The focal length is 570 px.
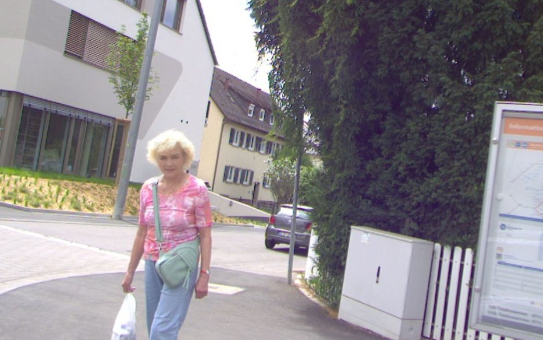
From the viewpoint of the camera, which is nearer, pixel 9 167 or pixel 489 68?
pixel 489 68

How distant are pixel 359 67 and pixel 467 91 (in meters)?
2.17

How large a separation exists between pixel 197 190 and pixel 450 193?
3541 mm

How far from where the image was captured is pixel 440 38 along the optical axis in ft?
20.4

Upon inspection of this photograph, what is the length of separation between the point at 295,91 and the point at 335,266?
2.34 meters

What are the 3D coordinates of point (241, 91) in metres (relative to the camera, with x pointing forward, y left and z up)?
(53.33, 2.70, 6.93)

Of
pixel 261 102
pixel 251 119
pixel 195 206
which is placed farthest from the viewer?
pixel 261 102

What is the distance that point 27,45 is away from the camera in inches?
830

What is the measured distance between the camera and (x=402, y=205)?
6755 millimetres

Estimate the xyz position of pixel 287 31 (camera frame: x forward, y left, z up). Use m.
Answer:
(6.99, -0.21, 1.62)

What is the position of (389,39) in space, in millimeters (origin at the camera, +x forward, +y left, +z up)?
(6412, -1348, 1422)

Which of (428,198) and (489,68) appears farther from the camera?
(428,198)

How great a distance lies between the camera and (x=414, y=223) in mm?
6612

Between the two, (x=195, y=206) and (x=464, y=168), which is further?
(x=464, y=168)

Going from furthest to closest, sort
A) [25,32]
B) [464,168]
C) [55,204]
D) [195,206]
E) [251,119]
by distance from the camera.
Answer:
[251,119], [25,32], [55,204], [464,168], [195,206]

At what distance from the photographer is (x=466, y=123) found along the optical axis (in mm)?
5900

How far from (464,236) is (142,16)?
75.4 feet

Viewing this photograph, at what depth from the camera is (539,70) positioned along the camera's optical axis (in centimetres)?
573

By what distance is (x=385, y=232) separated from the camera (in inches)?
289

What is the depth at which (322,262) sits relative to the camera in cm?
842

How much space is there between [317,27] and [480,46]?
6.98 feet

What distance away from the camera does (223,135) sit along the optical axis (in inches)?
1814

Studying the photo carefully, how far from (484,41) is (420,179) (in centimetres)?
166
